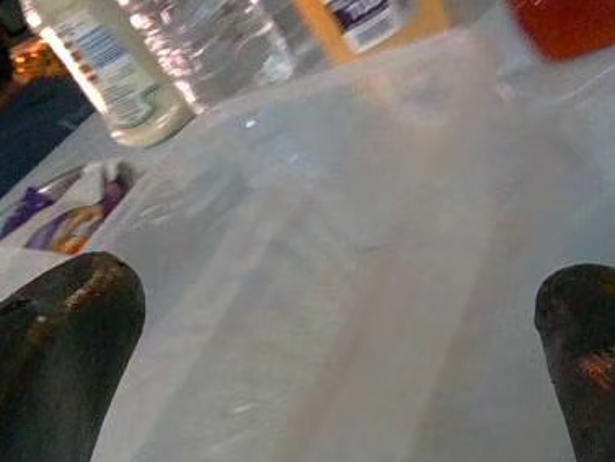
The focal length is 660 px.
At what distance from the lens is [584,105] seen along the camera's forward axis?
194 millimetres

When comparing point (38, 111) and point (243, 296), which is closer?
point (243, 296)

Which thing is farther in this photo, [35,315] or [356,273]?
[356,273]

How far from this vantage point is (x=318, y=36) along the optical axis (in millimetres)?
274

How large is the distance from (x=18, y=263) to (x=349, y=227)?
0.141 meters

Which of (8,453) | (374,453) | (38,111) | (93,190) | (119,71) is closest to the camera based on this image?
(8,453)

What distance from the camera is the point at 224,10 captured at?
0.323m

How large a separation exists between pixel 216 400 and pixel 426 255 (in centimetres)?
6.9

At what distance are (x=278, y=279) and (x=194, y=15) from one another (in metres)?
0.174

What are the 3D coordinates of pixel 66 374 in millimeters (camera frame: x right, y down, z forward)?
(-28, 16, 73)

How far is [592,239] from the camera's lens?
15.3 cm

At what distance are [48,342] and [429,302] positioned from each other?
0.367ft

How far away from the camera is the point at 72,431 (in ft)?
0.248

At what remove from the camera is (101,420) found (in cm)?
9.0

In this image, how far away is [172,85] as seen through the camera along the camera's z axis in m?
0.375

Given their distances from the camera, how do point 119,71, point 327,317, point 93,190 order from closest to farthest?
point 327,317, point 93,190, point 119,71

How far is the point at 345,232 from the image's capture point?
0.664 feet

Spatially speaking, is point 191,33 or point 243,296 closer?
point 243,296

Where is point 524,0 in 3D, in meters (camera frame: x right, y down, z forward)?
(0.068, -0.072, 0.210)

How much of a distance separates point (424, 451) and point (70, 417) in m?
0.082

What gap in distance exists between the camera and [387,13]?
0.830ft

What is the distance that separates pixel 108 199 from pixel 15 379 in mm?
210

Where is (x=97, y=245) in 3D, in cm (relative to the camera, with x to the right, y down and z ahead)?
(-7.5, 0.5, 23.1)
